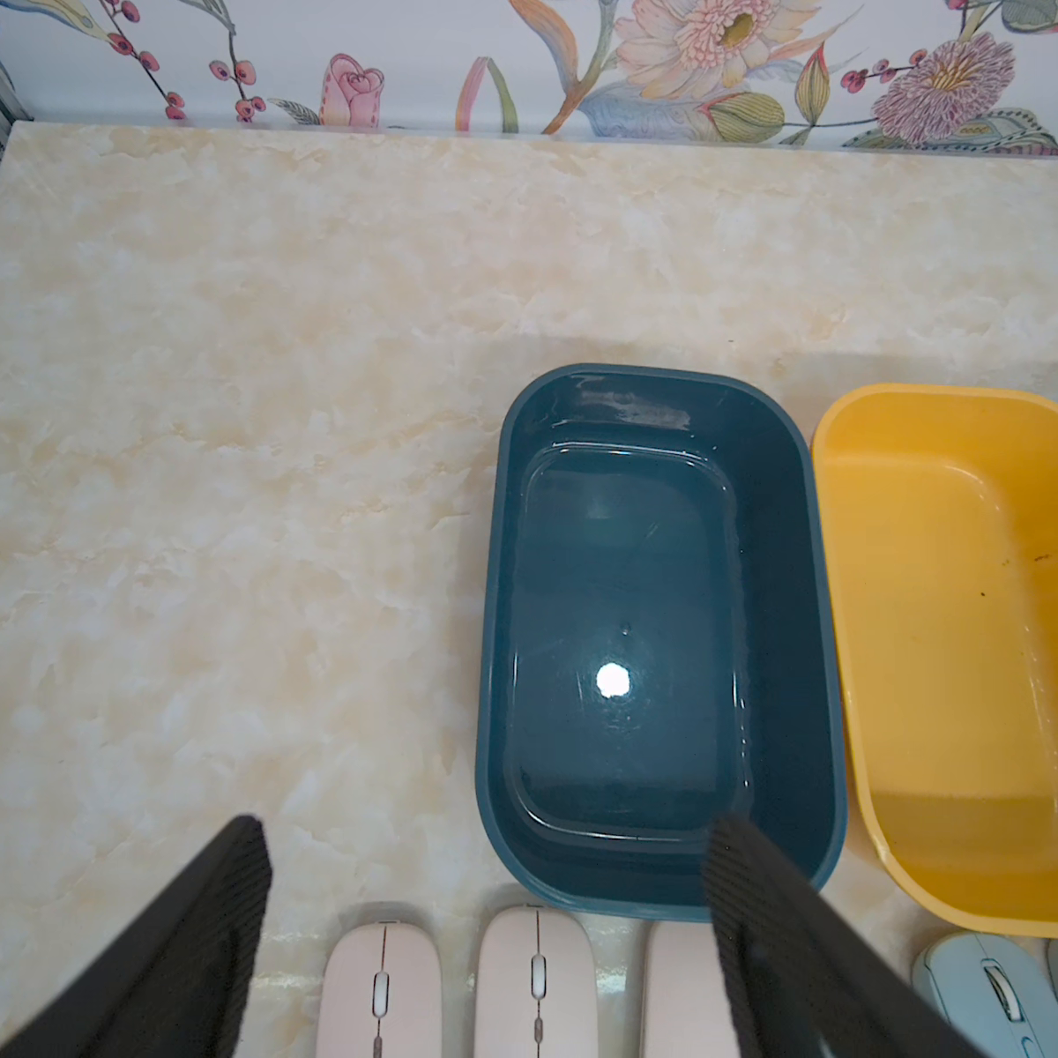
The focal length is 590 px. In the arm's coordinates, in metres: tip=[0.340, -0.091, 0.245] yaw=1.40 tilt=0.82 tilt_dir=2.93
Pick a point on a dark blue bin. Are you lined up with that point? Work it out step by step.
Dark blue bin: pixel (660, 681)
Spot straight below the gripper: (475, 786)
Gap right in the picture ≈ 0.104 m
Gap up in the picture ≈ 0.047 m
Picture right, in the arm's axes = (cos(yaw), sin(yaw)) = (cos(1.40), sin(1.40)) = (0.170, 0.985)
Picture up, in the arm's axes = (-sin(yaw), cos(yaw)) = (-0.985, 0.170)
Move = gap right * picture right + gap up * picture up = 0.104 * (0.170, 0.985) + 0.047 * (-0.985, 0.170) = (-0.029, 0.110) m
New position = tip + move = (0.340, -0.091) + (-0.029, 0.110) = (0.311, 0.019) m
Length of the move = sqrt((-0.029)^2 + 0.110^2) = 0.114 m
Lined up (within 0.02 m)? 0.114 >= 0.02, so no
